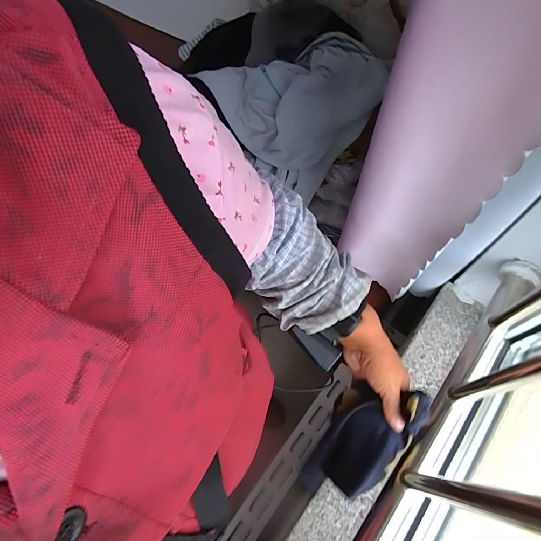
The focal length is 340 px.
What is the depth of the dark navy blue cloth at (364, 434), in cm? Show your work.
Edge pixels: (407, 390), (351, 499)
Physical size ≈ 15.3 cm
Apparent size = √((407 - 351)² + (499 - 390)²) = 123 px
Distance from the camera = focal length × physical size / apparent size = 340 × 15.3 / 123 = 42.3 cm
